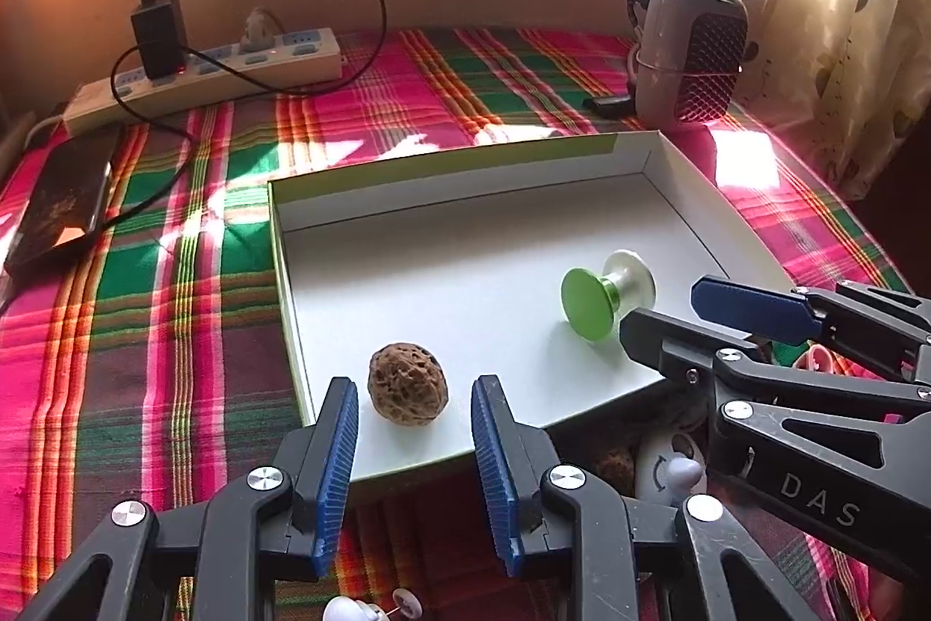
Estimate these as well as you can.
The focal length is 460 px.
width across the walnut seen at (406, 383) - 1 in.
the walnut seen at (406, 383) vs the dark phone seen at (66, 208) closest - The walnut.
Euclidean the dark phone seen at (66, 208)–the plaid cloth seen at (140, 377) - 6 in.
